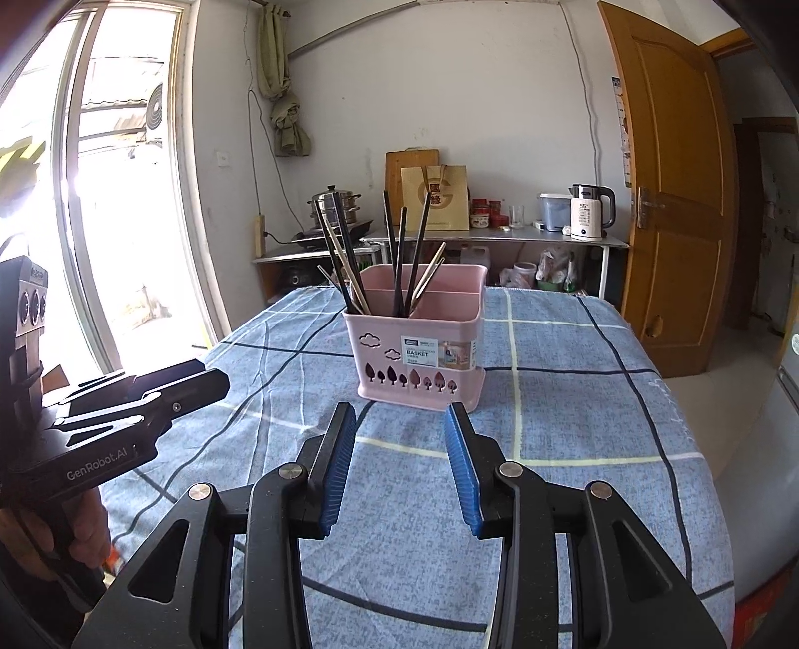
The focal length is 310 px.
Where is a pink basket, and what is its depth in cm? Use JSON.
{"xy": [423, 359], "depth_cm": 31.6}
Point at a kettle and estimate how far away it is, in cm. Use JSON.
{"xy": [589, 224], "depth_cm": 101.7}
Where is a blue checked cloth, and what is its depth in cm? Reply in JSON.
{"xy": [575, 400], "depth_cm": 30.7}
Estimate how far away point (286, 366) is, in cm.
44.4
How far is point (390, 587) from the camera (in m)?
0.162
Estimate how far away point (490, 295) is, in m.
0.603
